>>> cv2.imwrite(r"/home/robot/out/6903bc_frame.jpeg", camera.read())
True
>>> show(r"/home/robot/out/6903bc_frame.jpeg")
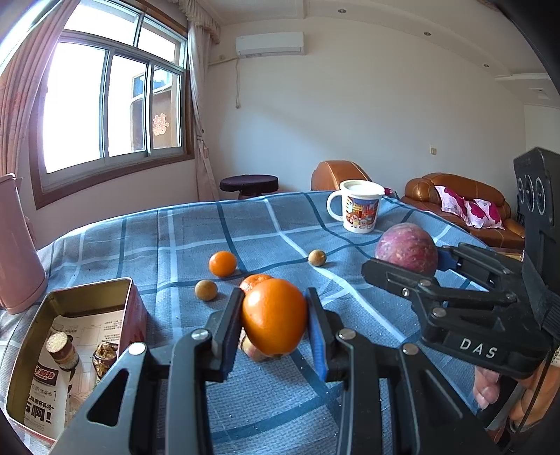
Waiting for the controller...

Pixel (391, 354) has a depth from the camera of 6.6 centimeters.
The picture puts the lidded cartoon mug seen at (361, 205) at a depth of 39.9 centimeters.
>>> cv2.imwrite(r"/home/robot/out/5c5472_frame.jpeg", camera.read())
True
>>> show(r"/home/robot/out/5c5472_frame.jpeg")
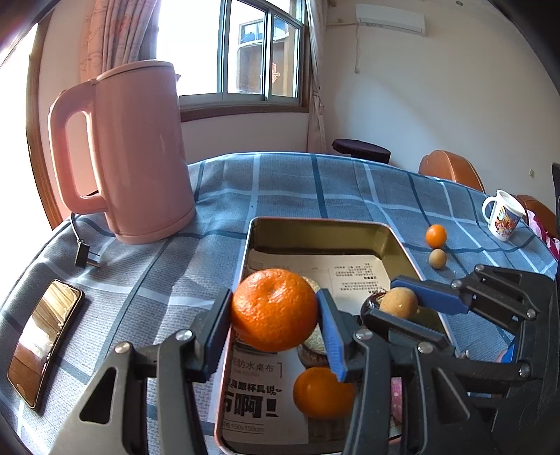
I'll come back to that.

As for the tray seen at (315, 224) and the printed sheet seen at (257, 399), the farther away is the tray.
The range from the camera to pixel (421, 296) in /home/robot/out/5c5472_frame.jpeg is 11.0 centimeters.
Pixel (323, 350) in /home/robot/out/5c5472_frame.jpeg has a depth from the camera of 11.7 centimeters.
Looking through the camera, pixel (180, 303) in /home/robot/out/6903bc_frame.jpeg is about 23.5 centimeters away.
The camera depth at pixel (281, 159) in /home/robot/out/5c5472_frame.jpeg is 36.3 centimeters.
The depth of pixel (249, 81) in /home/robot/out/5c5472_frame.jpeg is 131.8 centimeters.
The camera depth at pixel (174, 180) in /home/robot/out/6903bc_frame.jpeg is 184.3 centimeters.
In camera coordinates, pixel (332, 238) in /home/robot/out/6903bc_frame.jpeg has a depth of 41.1 centimeters.
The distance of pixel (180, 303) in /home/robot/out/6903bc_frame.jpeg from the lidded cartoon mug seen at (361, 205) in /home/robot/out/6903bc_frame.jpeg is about 36.2 centimeters.
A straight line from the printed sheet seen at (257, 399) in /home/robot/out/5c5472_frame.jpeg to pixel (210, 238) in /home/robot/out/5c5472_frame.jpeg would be 18.9 centimeters long.
